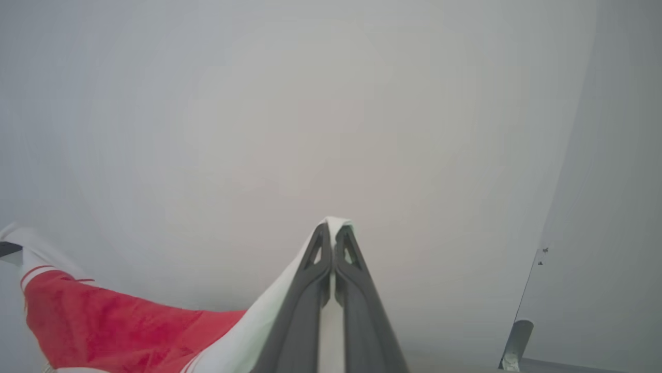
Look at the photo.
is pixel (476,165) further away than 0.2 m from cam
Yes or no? Yes.
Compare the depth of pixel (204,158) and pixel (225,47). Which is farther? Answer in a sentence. It would be pixel (204,158).
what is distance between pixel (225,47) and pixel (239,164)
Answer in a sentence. It's about 0.218 m.
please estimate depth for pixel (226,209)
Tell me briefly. Looks like 0.586 m.
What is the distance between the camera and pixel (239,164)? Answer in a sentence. Pixel (239,164) sits about 0.535 m away.
